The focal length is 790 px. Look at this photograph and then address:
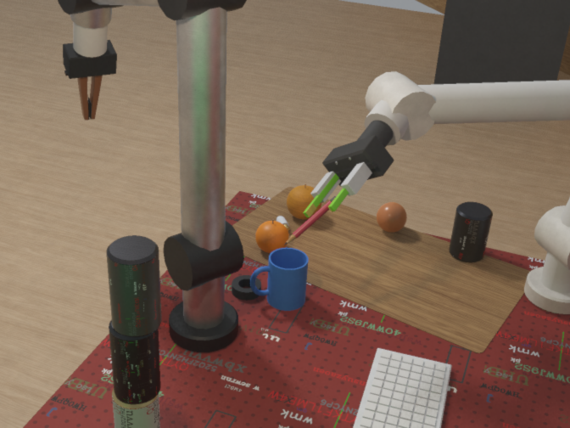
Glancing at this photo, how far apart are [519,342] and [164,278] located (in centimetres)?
68.7

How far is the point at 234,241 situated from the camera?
1330 mm

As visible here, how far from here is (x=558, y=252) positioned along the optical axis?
4.855 feet

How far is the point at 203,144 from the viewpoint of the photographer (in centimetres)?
120.4

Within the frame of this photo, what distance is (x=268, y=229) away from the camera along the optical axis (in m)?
1.628

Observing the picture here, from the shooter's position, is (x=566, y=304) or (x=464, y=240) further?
(x=464, y=240)

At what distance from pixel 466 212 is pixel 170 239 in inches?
25.48

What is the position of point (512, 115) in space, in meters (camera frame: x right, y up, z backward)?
(0.395, 0.172, -1.379)

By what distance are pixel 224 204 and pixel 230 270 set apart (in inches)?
4.89

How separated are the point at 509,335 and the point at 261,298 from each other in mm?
467

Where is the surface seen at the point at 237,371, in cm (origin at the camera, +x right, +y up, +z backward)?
(-8.1, -26.9, -134.4)

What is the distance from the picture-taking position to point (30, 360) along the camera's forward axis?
2.385 m

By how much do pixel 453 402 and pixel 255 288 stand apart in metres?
0.416

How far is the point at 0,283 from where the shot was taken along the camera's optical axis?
271.5 centimetres

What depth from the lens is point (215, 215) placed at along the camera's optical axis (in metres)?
1.275

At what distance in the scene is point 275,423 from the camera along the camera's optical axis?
49.04 inches

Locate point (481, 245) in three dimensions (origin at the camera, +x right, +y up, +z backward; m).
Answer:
(0.408, -0.066, -1.649)

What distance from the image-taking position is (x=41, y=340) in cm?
246.5

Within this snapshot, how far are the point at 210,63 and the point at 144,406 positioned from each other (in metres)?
0.498
